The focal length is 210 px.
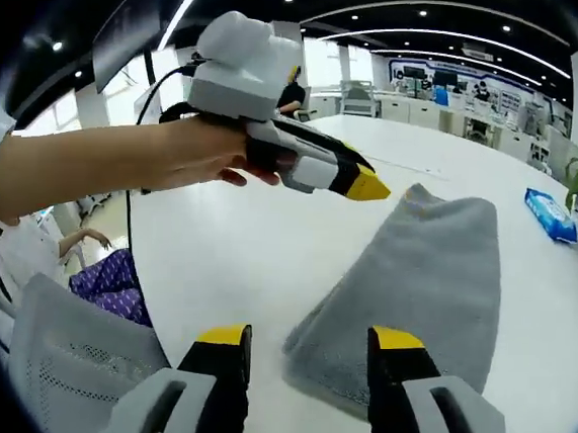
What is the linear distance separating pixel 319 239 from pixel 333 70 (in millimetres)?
5913

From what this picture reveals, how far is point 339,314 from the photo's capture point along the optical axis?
0.179 m

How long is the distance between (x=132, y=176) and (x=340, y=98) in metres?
3.037

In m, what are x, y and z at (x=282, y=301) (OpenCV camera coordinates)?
(-0.007, 0.090, 0.212)

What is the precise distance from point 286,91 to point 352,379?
95.86 inches

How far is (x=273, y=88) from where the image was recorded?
116mm

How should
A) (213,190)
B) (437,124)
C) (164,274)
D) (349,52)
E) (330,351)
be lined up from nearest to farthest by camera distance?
(330,351) < (164,274) < (213,190) < (437,124) < (349,52)

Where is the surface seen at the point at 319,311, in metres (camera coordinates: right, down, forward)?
(0.029, 0.092, 0.192)

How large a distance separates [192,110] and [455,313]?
11.26 inches

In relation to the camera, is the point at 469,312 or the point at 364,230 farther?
the point at 364,230

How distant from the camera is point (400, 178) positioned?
1.323 feet

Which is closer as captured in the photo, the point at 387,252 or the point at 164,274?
the point at 387,252

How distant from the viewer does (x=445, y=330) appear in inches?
5.29

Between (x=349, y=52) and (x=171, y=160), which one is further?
(x=349, y=52)

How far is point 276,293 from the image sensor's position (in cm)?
22.1

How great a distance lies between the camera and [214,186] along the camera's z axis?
19.31 inches

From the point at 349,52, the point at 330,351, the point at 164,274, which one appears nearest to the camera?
the point at 330,351

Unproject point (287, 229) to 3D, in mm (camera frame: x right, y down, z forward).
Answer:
(-1, 19, 314)

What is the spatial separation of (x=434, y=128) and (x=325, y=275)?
2567 mm

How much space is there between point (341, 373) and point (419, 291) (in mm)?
114

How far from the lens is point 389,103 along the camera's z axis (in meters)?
2.164

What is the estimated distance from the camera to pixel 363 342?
15.0cm

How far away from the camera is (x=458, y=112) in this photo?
1822mm
